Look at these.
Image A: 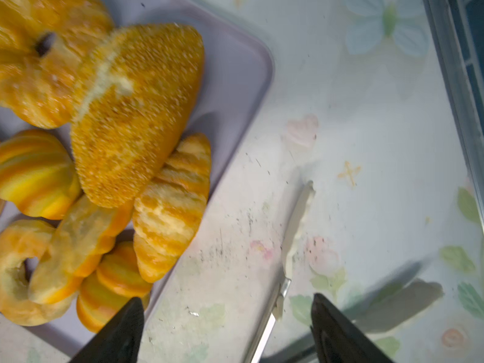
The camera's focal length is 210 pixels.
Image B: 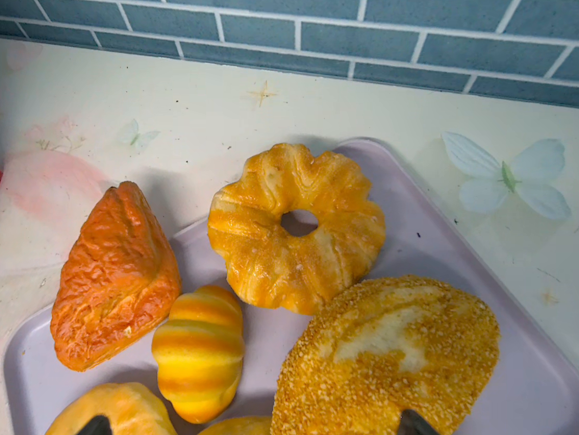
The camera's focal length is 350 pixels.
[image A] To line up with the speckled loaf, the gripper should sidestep left.
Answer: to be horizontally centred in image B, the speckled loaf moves left.
